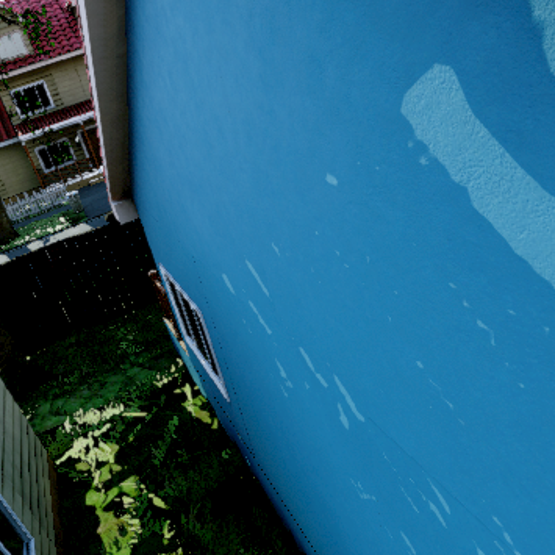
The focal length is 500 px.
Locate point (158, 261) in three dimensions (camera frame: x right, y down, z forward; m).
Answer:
(-1.85, -0.21, 7.67)

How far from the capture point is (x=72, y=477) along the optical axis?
7.78 meters

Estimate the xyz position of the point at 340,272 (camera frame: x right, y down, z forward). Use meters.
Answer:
(0.26, 0.00, 2.27)

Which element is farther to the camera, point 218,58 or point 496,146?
point 218,58

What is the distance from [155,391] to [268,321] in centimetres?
669

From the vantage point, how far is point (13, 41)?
27.1 metres

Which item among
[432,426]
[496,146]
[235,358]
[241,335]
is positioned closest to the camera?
[496,146]

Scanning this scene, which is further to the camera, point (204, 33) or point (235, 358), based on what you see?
point (235, 358)

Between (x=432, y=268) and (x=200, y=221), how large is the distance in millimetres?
2816

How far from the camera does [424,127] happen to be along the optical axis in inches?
59.9

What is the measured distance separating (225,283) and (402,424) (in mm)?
2325

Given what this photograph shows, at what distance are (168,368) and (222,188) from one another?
7.46 m

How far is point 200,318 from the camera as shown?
19.4 ft

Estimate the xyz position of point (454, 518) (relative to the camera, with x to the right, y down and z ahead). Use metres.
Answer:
(0.74, 1.03, 2.09)

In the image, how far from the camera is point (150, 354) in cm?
1074

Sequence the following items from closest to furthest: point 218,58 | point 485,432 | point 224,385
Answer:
point 485,432 → point 218,58 → point 224,385

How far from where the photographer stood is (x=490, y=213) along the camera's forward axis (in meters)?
1.40

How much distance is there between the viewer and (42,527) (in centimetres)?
589

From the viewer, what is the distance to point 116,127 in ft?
18.3

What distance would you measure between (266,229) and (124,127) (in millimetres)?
3468

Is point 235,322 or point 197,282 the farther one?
point 197,282

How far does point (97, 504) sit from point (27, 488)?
1471 millimetres

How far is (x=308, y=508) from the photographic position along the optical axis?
4.55 meters
